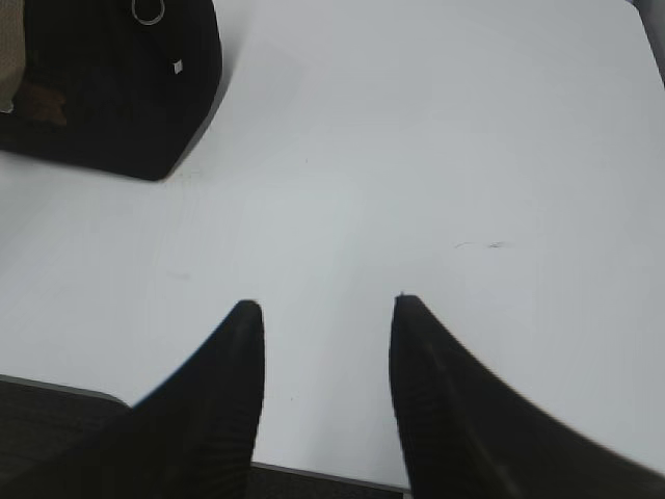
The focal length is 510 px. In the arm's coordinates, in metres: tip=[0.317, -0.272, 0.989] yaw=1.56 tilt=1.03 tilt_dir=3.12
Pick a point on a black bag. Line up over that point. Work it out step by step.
Black bag: pixel (114, 83)
Going straight down, the gripper lands at: (317, 483)
Offset right in the picture: about -0.151 m
Offset up in the picture: about 0.262 m
Picture right, in the arm's axes = (cos(yaw), sin(yaw)) = (cos(1.56), sin(1.56)) = (0.011, 1.000)
Picture up, in the arm's axes = (-sin(yaw), cos(yaw)) = (-1.000, 0.011)
Move = offset right * picture right + offset up * picture up = -0.151 * (0.011, 1.000) + 0.262 * (-1.000, 0.011) = (-0.264, -0.148) m
Target = tip + move = (0.317, -0.272) + (-0.264, -0.148) = (0.053, -0.420) m
Length of the move = sqrt((-0.264)^2 + (-0.148)^2) = 0.303 m
Already lined up (within 0.02 m)? 0.303 >= 0.02, so no
